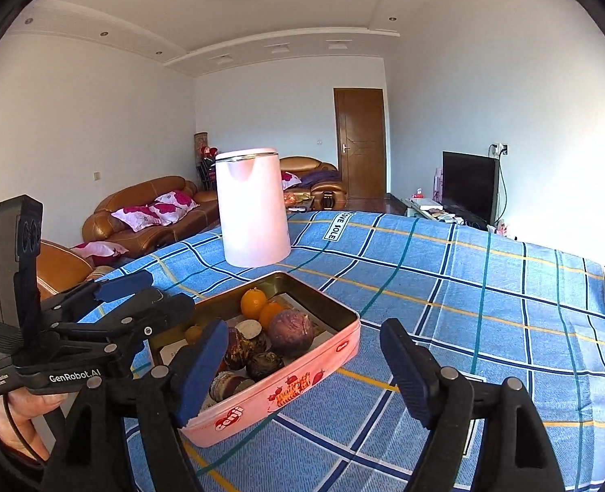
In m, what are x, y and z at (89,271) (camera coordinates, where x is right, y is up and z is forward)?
(-0.984, -0.108, 0.831)

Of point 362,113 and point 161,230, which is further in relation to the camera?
point 362,113

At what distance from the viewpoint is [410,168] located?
3.208 m

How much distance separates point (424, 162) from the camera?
2.683 metres

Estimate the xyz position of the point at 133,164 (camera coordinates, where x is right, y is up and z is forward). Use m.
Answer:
(-2.198, 1.082, 2.589)

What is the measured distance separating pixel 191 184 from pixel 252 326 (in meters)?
3.766

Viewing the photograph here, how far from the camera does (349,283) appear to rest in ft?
1.242

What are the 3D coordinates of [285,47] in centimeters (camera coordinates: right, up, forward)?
(-27.0, 323.1, 309.7)

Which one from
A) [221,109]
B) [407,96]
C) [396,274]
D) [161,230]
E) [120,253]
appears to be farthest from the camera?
[221,109]

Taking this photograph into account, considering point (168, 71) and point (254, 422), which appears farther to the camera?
point (168, 71)

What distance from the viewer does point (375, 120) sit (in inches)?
154.58

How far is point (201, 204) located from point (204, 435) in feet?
10.692

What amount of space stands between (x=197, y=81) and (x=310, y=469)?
17.207ft

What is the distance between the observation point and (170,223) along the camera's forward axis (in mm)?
2281

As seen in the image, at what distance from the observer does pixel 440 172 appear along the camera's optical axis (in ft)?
6.932

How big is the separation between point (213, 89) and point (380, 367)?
4962 mm

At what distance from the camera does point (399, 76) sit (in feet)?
9.577

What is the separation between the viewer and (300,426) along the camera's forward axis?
0.168 meters

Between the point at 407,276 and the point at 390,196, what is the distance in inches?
169.86

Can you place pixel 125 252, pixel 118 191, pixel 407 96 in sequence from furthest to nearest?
pixel 407 96 → pixel 118 191 → pixel 125 252

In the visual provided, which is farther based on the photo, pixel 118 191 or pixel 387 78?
pixel 387 78

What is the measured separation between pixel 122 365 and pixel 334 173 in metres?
3.806

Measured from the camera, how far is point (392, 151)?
3.991 meters
